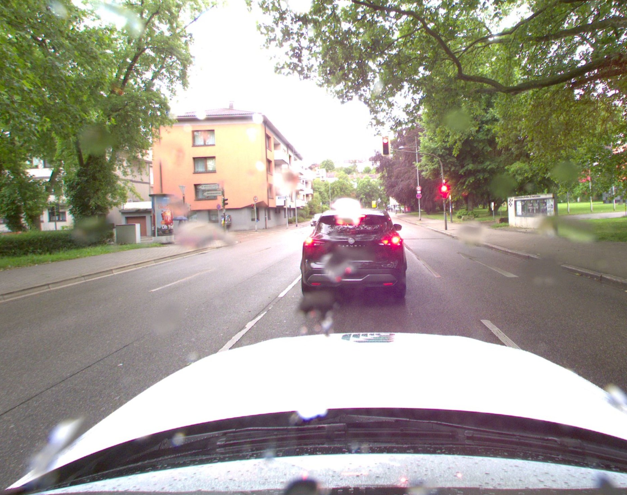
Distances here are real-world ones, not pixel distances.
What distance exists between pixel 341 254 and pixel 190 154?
33924 mm

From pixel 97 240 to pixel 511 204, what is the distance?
938 inches

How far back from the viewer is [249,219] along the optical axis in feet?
117

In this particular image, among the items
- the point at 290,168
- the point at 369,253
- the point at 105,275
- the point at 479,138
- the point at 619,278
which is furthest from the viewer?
the point at 290,168

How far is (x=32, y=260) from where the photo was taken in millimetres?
13397

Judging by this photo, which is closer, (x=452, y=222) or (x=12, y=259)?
(x=12, y=259)

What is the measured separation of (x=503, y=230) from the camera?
672 inches

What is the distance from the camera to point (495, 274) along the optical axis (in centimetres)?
723

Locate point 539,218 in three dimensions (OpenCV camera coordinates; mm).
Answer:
(11795, -1404, 15427)

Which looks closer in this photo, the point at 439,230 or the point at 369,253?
the point at 369,253

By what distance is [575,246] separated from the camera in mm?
9383

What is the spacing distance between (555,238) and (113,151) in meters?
22.0

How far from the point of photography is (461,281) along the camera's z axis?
261 inches

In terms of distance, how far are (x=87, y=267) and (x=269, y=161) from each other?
1134 inches

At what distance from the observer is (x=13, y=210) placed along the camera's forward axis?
820 inches

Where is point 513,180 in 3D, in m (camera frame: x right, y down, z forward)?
(18.73, -6.05, 27.62)

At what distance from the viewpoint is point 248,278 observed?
8295mm

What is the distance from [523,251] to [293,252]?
831 centimetres

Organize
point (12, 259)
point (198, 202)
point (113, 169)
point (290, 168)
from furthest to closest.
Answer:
point (290, 168), point (198, 202), point (113, 169), point (12, 259)

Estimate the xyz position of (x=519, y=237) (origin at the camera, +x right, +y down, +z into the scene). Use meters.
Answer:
(9.19, -0.40, 13.41)

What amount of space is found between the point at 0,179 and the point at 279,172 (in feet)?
90.0

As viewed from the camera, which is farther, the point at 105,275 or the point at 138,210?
the point at 138,210

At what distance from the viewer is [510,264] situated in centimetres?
838
